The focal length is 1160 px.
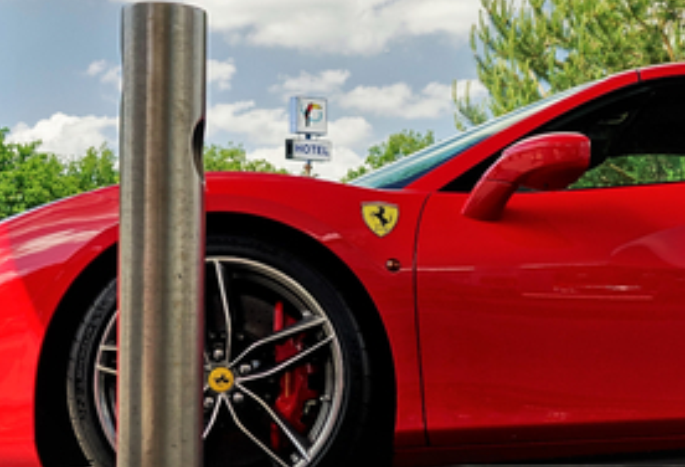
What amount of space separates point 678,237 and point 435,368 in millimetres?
800

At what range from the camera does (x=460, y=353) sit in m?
3.30

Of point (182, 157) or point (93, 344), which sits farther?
point (93, 344)

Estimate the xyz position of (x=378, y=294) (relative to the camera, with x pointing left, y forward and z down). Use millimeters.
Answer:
(-105, 3339, 175)

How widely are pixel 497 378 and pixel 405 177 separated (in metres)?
0.73

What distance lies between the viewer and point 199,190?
2677 millimetres

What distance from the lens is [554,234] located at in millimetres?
3357

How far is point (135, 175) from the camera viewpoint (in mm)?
2645

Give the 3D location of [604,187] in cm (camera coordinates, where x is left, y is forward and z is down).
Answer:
(-80, 349, -14)

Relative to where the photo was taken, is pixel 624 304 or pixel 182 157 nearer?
pixel 182 157

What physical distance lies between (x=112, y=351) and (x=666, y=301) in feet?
5.12

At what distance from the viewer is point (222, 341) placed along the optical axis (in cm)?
339

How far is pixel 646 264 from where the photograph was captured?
325cm

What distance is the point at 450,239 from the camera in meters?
3.39

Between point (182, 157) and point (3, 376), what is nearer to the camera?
point (182, 157)

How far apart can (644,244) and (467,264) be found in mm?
512

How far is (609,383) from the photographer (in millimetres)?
3230

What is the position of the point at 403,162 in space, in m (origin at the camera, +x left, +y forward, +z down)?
(-0.21, 3.93, -0.24)

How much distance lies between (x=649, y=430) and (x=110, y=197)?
5.69 feet

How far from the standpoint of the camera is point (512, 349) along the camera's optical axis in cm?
328

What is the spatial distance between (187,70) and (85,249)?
37.3 inches
